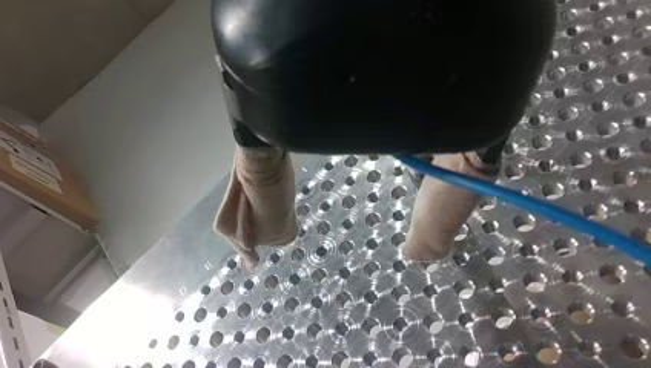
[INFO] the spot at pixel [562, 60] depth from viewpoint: 9.7 inches
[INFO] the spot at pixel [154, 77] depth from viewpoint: 74.3 inches
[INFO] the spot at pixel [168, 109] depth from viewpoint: 67.3 inches
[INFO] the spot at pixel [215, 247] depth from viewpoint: 10.9 inches
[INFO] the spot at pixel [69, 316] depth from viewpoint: 41.3 inches
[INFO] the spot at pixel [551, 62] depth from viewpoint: 9.8 inches
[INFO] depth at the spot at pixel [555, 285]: 7.4 inches
